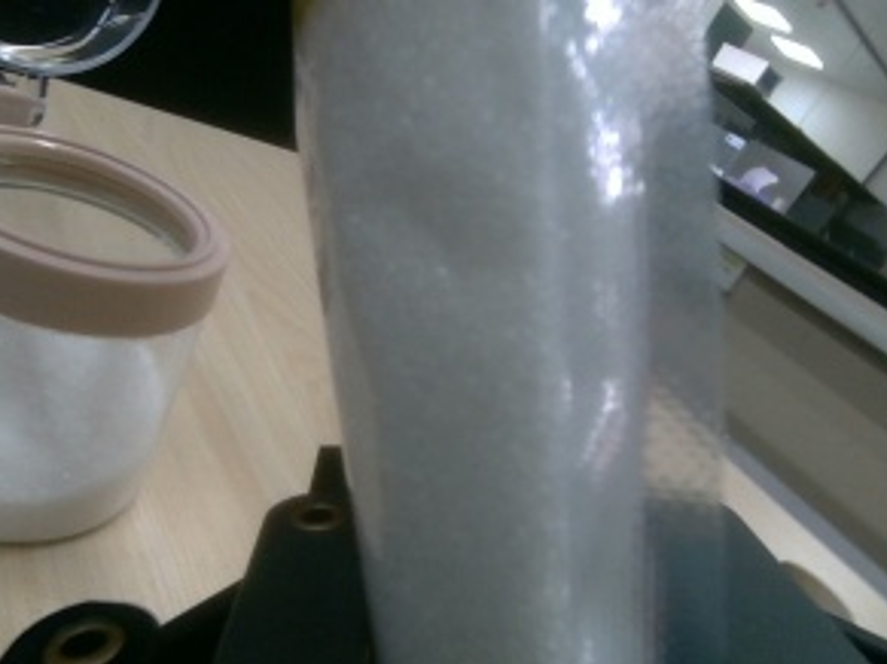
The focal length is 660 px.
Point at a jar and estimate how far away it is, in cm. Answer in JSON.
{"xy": [53, 260], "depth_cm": 13.8}
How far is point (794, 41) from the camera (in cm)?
259.3
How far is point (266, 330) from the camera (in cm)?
33.8
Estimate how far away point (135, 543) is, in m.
0.201
